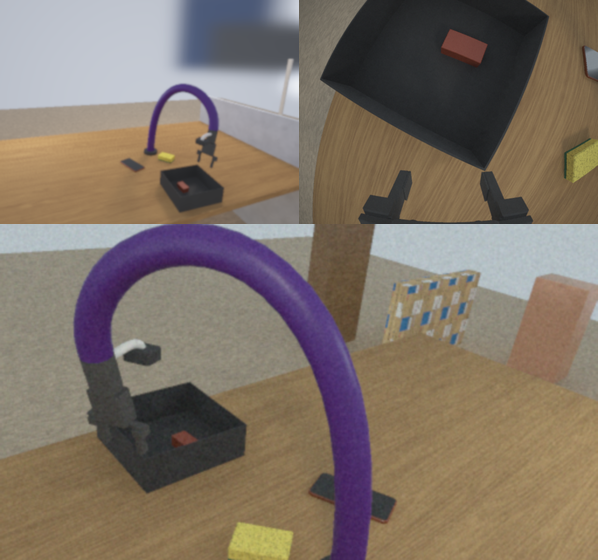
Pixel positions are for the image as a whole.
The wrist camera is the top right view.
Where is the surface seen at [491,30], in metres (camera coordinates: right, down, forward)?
(0.065, -0.125, 0.209)

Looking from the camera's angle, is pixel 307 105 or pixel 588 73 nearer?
pixel 588 73

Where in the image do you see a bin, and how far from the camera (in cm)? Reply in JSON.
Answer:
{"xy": [434, 81], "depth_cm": 20.6}

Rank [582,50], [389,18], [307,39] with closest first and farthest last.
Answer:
[389,18] < [582,50] < [307,39]

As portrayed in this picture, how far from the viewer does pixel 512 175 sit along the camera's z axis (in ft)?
0.712

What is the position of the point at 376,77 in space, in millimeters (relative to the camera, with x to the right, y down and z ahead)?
(-103, -49, 202)

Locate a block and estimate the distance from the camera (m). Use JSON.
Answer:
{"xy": [463, 48], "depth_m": 0.185}

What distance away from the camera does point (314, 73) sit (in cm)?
77.9

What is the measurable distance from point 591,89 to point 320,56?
1.368m

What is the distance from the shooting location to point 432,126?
0.207 meters

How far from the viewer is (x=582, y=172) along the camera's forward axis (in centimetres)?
19.6

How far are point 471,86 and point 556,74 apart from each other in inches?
6.28

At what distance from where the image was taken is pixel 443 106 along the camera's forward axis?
0.207m

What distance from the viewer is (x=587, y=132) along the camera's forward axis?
0.226 metres

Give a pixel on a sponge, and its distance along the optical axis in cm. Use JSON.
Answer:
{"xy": [580, 159], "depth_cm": 19.5}

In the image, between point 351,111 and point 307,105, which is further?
point 307,105

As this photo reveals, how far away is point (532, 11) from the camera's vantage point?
0.152 meters

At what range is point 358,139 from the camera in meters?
0.204

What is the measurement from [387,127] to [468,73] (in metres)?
0.137

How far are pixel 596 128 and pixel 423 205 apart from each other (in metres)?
0.379
